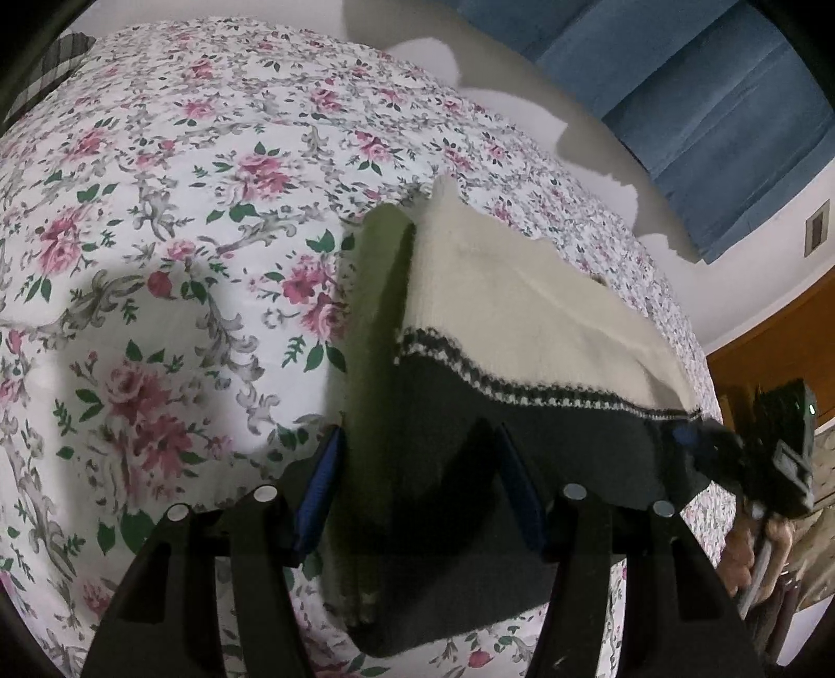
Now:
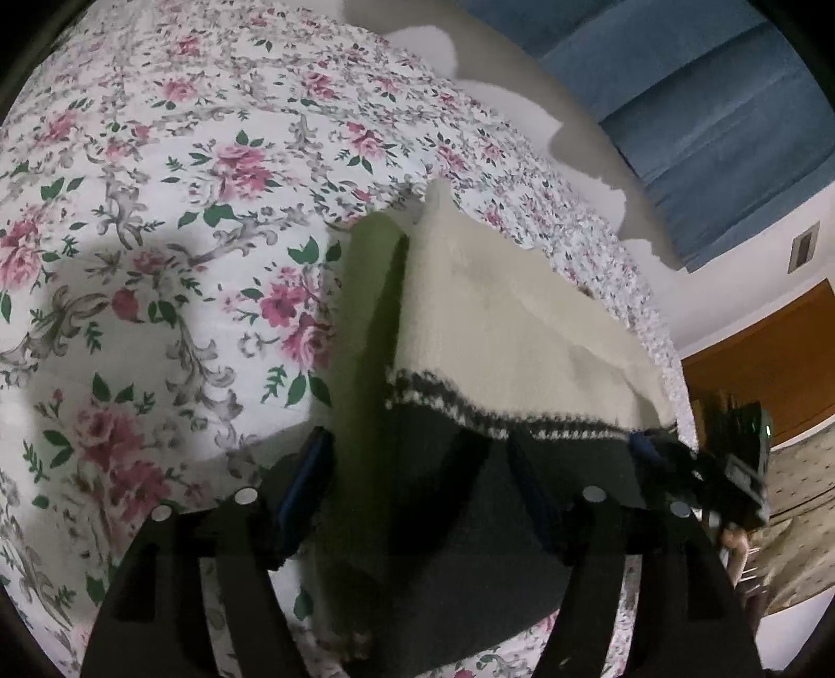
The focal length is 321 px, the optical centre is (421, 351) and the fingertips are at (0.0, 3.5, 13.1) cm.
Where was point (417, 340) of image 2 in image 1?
[422, 303]
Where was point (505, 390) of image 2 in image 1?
[514, 360]
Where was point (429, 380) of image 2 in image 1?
[433, 335]
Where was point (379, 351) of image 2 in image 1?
[389, 319]
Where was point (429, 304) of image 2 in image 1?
[433, 275]
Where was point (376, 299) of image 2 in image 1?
[386, 275]
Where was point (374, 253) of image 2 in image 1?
[384, 239]
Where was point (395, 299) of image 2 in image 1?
[403, 275]
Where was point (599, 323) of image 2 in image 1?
[614, 310]
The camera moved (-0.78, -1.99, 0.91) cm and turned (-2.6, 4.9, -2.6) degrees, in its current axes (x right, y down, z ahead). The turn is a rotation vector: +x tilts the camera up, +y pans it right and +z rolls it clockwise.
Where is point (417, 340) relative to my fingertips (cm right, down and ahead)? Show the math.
Same point in image 1: (422, 303)
Lens distortion: small
Corrected for the turn = (422, 303) rotated by (2.6, -4.9, 2.6) degrees = (397, 287)
Shift in y = 287 − 340 = -53 px
Pixels from centre = 287 − 351 = -64 px
Depth = (focal length × move down − pixels from centre × move ahead) ÷ shift = (321 × (-1.99) − (-64) × 0.91) ÷ (-53) = (-638.79 − (-58.24)) ÷ (-53) = -580.55 ÷ (-53) = 11.0 cm
Right of the camera = (x − centre x) × depth ÷ focal length = (417 − 421) × 11.0 ÷ 321 = -0.1 cm
Down from the camera = (y − centre y) × depth ÷ focal length = (340 − 351) × 11.0 ÷ 321 = -0.4 cm
Offset = (right, down, depth) − fingertips = (-0.1, -0.4, 11.0) − (0.0, 3.5, 13.1) = (-0.1, -3.9, -2.1) cm
Between the fingers? no
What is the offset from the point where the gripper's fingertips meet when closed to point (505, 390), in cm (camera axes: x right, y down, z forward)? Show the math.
Same point in image 1: (514, 360)
Lens distortion: small
Corrected for the turn = (514, 360) rotated by (2.6, -4.9, 2.6) degrees = (485, 349)
Shift in y = 349 − 390 = -41 px
Pixels from centre = 349 − 351 = -2 px
Depth = (focal length × move down − pixels from centre × move ahead) ÷ shift = (321 × (-1.99) − (-2) × 0.91) ÷ (-41) = (-638.79 − (-1.82)) ÷ (-41) = -636.97 ÷ (-41) = 15.5 cm
Right of the camera ≈ 4.2 cm
Down from the camera ≈ 2.0 cm
Offset = (right, down, depth) − fingertips = (4.2, 2.0, 15.5) − (0.0, 3.5, 13.1) = (4.2, -1.5, 2.4) cm
Between the fingers? no
